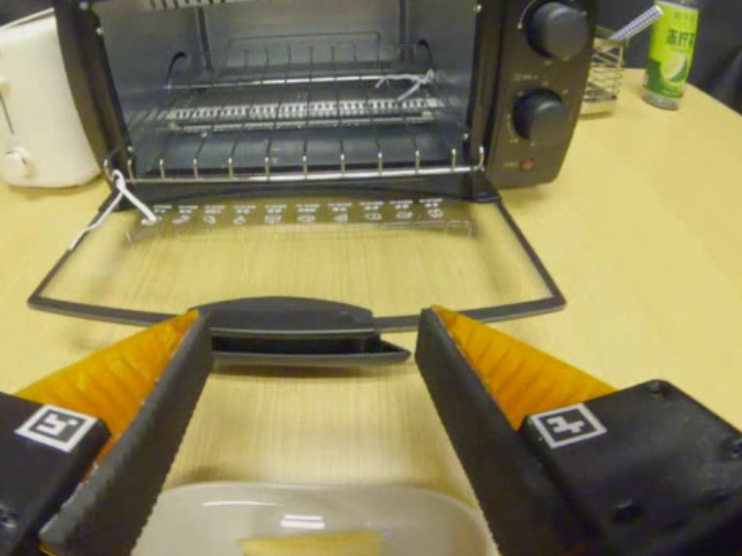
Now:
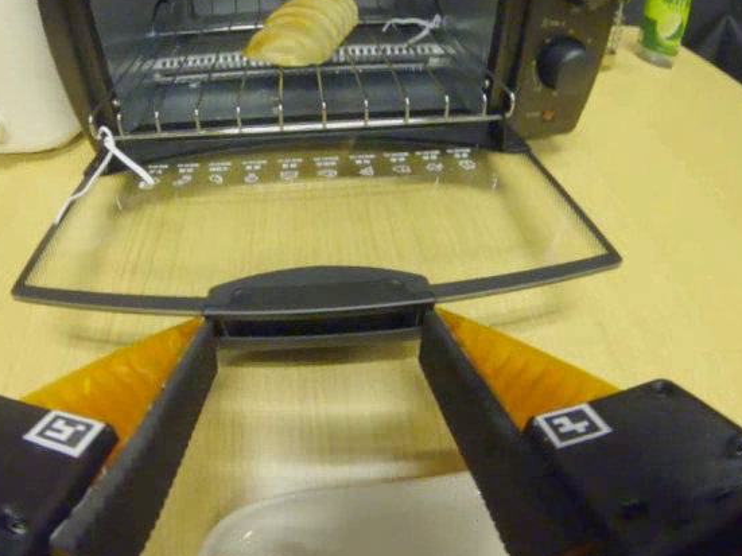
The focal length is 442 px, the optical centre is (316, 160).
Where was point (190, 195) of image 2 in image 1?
[191, 233]
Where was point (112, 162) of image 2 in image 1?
[122, 201]
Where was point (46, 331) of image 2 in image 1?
[53, 340]
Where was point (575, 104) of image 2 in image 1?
[555, 154]
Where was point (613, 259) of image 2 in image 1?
[560, 301]
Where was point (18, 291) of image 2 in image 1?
[31, 301]
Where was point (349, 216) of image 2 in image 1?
[330, 256]
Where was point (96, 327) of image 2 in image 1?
[98, 338]
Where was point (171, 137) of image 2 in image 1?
[174, 182]
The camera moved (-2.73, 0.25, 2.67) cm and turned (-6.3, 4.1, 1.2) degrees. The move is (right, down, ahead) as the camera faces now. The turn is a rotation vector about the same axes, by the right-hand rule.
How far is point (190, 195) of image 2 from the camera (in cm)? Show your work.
In image 1: (191, 233)
Lens distortion: too large to triangulate
Estimated depth ≈ 25.1 cm
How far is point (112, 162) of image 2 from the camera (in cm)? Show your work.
In image 1: (122, 201)
Lens distortion: too large to triangulate
Estimated depth ≈ 23.1 cm
